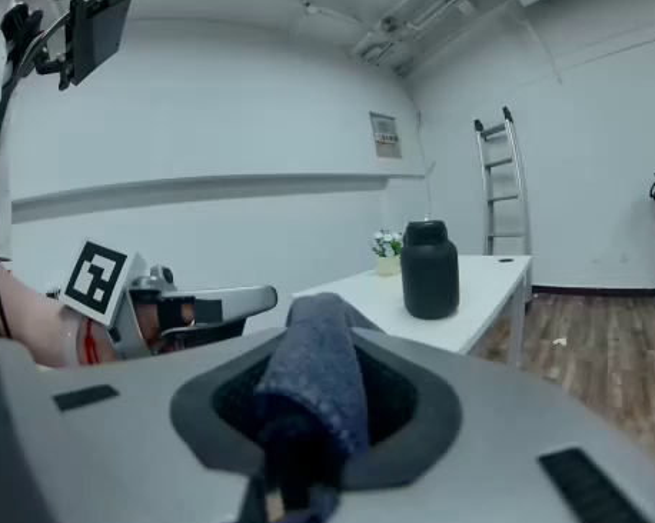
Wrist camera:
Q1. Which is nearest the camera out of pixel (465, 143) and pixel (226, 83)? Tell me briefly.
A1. Of pixel (465, 143) and pixel (226, 83), the shallower in depth is pixel (226, 83).

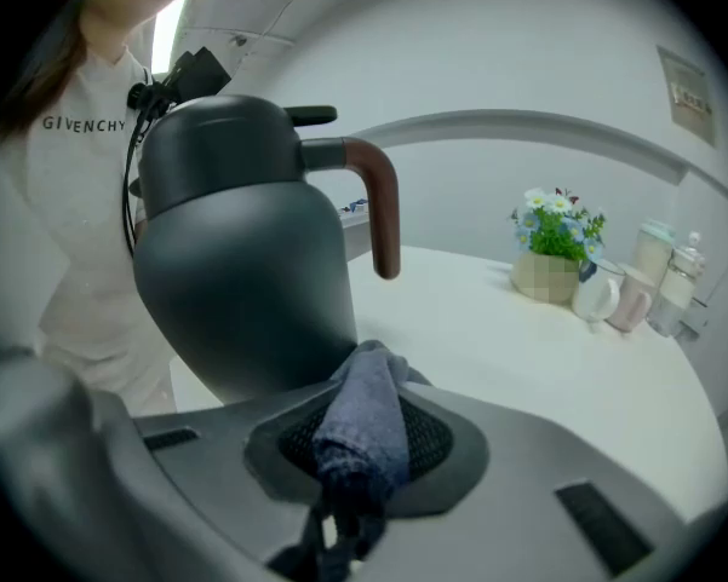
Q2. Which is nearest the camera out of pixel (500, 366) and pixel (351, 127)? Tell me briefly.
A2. Of pixel (500, 366) and pixel (351, 127), the shallower in depth is pixel (500, 366).

